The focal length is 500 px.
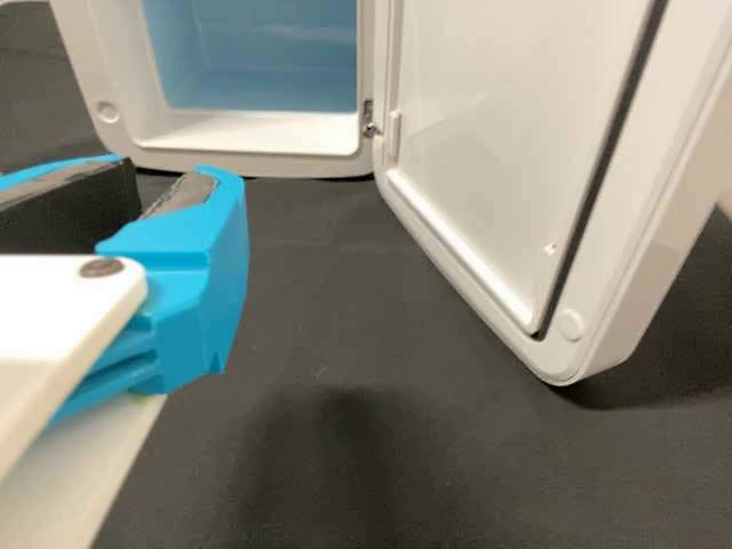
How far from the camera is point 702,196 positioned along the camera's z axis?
0.654ft

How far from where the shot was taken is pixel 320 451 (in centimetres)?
27.1

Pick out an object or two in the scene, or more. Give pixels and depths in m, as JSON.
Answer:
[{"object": "black bench", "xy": [378, 434], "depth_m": 0.278}, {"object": "white cooler box", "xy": [240, 130], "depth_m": 0.509}]

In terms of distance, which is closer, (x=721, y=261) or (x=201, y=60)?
(x=721, y=261)

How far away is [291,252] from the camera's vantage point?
15.91 inches

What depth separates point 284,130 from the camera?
1.665 ft

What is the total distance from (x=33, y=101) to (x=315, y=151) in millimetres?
432

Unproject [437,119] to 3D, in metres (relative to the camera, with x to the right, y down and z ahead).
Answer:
(0.052, -0.107, 0.341)

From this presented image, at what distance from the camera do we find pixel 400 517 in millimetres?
244

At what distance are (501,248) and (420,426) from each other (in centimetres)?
11.8

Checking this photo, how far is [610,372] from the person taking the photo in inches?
12.02

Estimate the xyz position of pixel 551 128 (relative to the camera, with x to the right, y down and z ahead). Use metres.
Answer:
(0.092, -0.071, 0.242)

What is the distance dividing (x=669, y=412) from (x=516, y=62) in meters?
0.210

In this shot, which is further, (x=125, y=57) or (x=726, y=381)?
(x=125, y=57)

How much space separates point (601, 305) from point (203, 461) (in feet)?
0.716

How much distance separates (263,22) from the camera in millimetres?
603

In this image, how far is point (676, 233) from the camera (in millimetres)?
211

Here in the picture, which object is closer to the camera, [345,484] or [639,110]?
[639,110]
